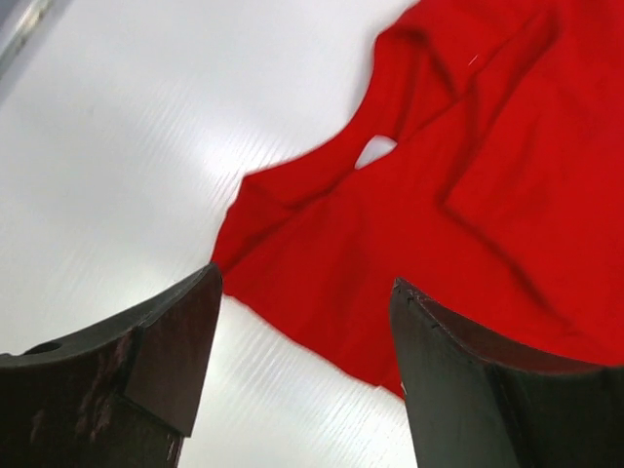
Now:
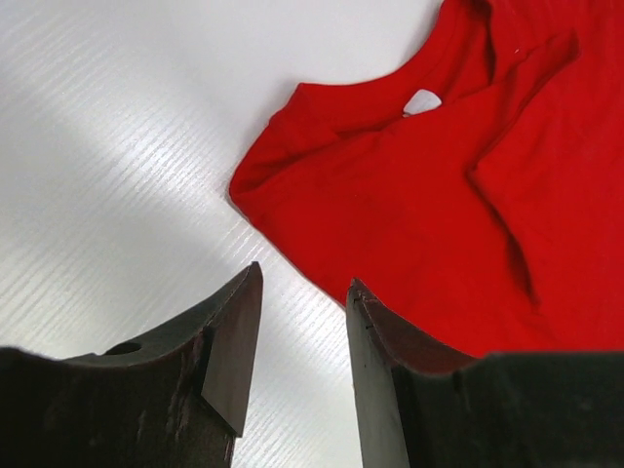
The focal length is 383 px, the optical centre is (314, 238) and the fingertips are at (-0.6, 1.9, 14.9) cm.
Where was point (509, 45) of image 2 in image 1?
[462, 58]
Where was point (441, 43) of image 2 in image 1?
[381, 81]
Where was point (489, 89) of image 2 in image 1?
[453, 107]
